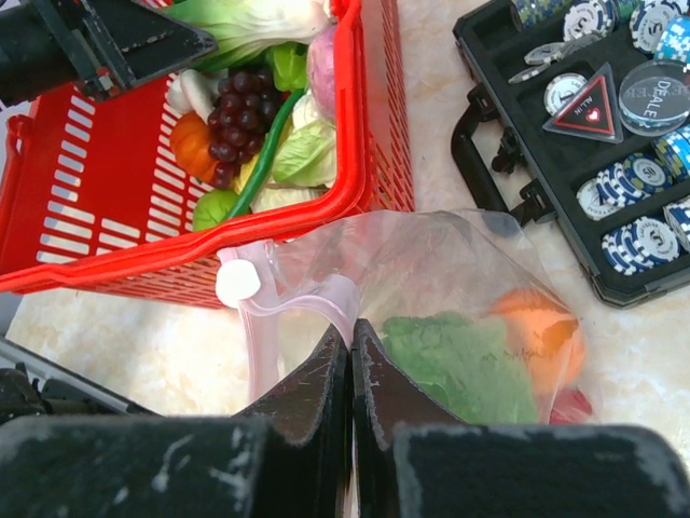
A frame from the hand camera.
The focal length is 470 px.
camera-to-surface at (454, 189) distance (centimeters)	48.2
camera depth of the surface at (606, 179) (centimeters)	37.0
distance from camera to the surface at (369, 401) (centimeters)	8.3
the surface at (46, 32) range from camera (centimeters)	32.3
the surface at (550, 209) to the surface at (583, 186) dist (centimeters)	3.8
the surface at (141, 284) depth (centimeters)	38.4
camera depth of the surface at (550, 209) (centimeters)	38.7
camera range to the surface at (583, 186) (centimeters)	39.1
